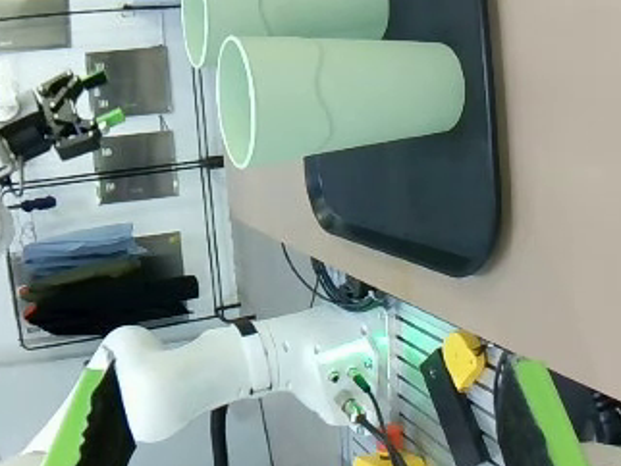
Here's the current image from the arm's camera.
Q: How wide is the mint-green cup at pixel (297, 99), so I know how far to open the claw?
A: 2.8 inches
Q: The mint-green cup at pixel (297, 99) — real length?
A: 6.8 inches
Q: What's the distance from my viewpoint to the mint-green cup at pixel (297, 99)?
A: 16.7 inches
